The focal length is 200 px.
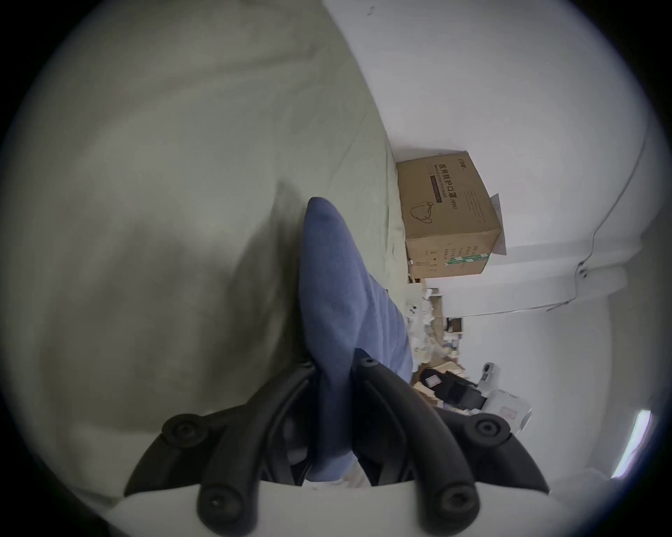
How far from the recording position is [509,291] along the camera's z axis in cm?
232.5

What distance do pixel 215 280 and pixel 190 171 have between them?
0.173 ft

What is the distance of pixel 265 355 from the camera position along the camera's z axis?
10.7cm

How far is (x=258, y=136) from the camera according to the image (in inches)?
4.06

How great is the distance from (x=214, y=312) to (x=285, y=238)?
0.224ft

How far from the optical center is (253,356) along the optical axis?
0.10 meters

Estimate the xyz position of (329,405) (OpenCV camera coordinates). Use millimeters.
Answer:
(-3, 64, 79)

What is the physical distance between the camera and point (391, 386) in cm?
6.8

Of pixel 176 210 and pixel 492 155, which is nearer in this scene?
pixel 176 210

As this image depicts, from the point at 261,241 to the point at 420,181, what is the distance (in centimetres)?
113.6

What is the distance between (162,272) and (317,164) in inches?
6.39

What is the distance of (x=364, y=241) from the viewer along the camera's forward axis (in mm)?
290

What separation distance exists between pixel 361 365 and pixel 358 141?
36.1 centimetres

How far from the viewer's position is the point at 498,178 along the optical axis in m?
1.02

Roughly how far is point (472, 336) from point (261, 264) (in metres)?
3.26

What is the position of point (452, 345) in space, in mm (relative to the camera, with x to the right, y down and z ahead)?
(1588, 1040, 2303)

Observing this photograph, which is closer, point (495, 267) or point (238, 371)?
point (238, 371)

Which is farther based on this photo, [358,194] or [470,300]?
[470,300]

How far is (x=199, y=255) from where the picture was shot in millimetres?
75

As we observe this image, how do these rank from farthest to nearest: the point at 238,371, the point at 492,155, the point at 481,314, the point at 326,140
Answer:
1. the point at 481,314
2. the point at 492,155
3. the point at 326,140
4. the point at 238,371

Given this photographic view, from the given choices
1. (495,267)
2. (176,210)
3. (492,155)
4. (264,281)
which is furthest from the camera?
(495,267)

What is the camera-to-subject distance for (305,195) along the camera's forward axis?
15.4 cm

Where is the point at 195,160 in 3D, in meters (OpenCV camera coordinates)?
(-0.066, -0.051, 0.068)
